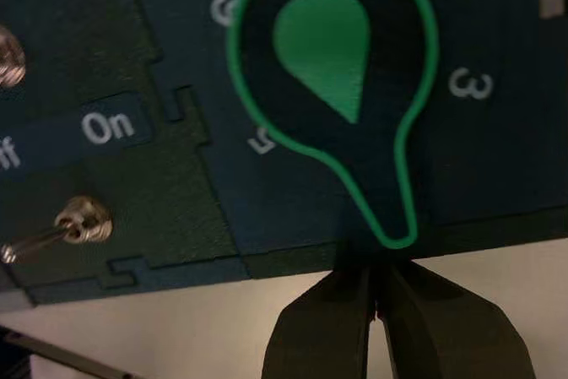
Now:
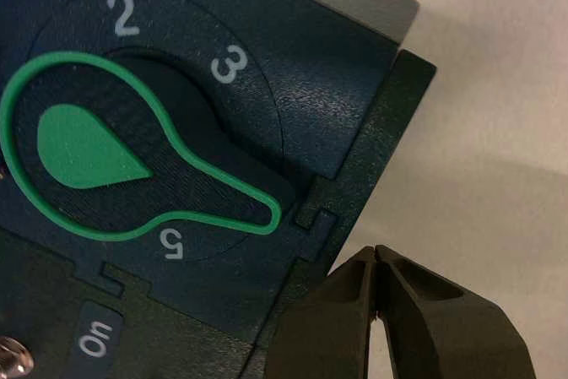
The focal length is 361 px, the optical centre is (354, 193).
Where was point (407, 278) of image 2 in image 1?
on the gripper
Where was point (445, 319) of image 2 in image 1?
on the gripper
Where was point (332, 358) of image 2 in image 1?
on the gripper
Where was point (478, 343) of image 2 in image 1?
on the gripper
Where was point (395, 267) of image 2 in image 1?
on the gripper
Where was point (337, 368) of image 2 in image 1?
on the gripper
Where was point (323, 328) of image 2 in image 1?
on the gripper
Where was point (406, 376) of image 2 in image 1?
on the gripper
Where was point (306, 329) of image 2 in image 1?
on the gripper
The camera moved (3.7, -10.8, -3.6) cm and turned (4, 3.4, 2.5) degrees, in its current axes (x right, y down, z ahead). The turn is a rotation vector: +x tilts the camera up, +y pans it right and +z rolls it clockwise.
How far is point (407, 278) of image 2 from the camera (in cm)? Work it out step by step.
In image 1: it moves with the camera, so can't triangulate
Depth: about 10.4 cm
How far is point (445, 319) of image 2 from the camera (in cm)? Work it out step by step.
In image 1: it moves with the camera, so can't triangulate
Depth: about 7.8 cm
